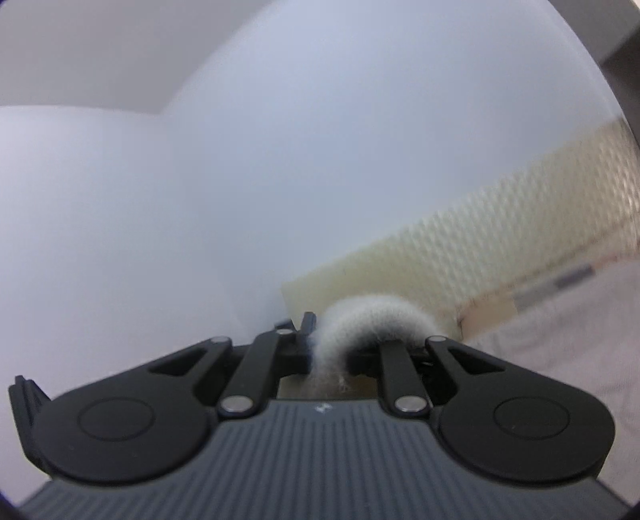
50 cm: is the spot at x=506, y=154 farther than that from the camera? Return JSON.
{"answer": true}
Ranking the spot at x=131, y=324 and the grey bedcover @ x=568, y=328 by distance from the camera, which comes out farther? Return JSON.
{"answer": "spot at x=131, y=324"}
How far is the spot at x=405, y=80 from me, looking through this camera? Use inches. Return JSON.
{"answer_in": 45.3}
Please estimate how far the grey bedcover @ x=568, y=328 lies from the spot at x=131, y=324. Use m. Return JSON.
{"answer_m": 1.865}
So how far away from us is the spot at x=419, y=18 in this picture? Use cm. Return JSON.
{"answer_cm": 103.3}
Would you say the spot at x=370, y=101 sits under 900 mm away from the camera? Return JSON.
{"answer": false}
